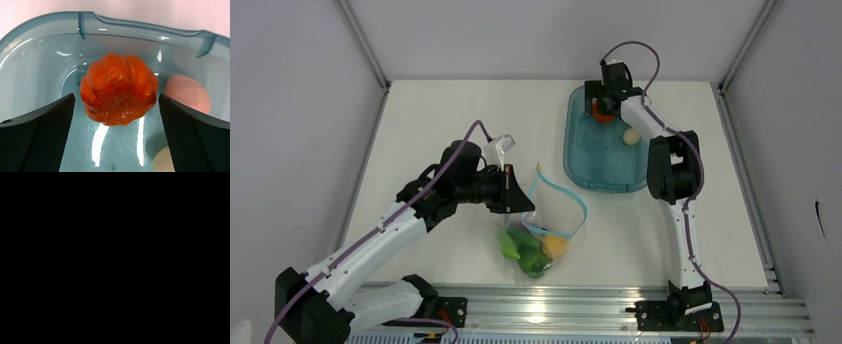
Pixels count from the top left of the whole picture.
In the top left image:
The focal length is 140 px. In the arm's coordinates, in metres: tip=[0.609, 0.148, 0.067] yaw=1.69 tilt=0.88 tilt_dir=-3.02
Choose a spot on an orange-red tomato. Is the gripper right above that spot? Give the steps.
Orange-red tomato: pixel (119, 94)
Where the gripper would land: (115, 102)
Offset right in the image ≈ 0.004 m
Offset up in the image ≈ 0.010 m
Image right, in the arm's axes = (cos(yaw), sin(yaw)) = (cos(1.69), sin(1.69)) = (-0.119, 0.993)
Image up, in the arm's axes = (-sin(yaw), cos(yaw)) = (-0.993, -0.119)
Move = offset right · image right + offset up · image up = 0.004 · (-0.119, 0.993) + 0.010 · (-0.993, -0.119) = (-0.010, 0.003) m
New position = tip + move = (0.609, 0.148) + (-0.010, 0.003) = (0.599, 0.151) m
Distance to move = √((-0.010)² + 0.003²) = 0.010 m
Lined up (within 0.02 m)? 0.010 < 0.02, so yes
